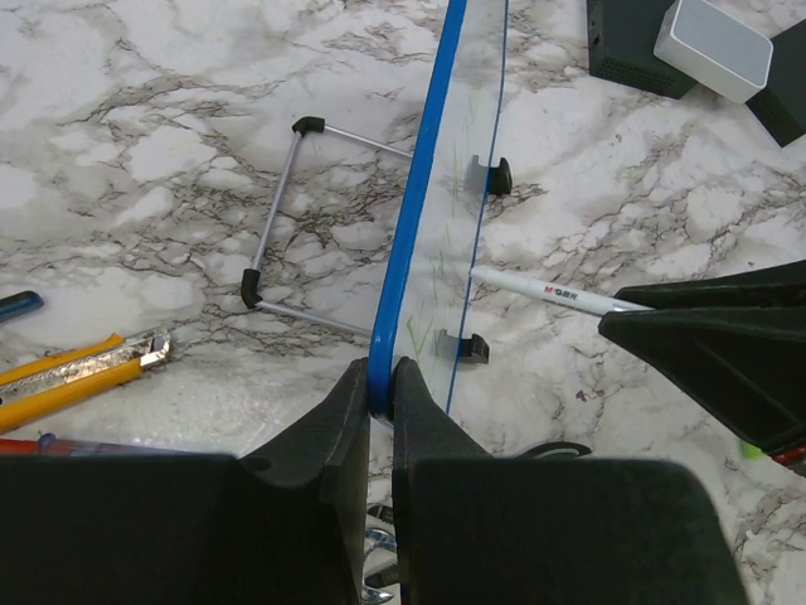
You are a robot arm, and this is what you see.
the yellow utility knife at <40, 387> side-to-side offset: left by 20.3 centimeters
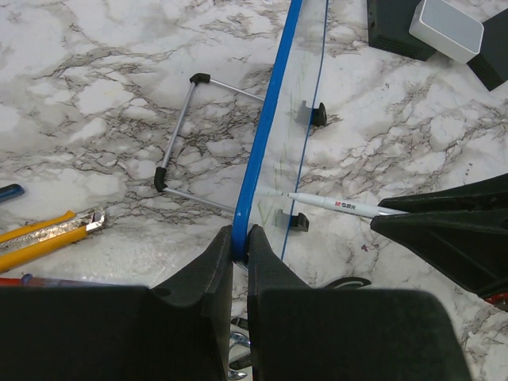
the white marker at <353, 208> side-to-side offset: right by 7.8 centimeters
